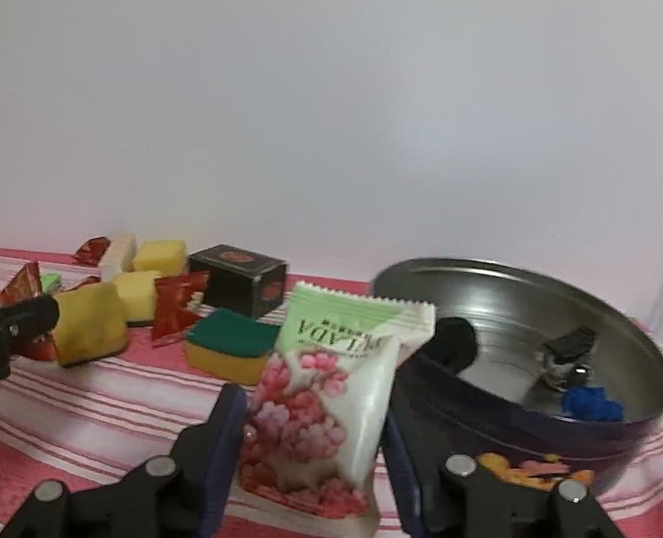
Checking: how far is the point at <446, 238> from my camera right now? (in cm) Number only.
44.5
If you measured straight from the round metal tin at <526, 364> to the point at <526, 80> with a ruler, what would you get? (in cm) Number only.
32.1
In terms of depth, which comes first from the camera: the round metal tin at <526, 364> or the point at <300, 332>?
point at <300, 332>
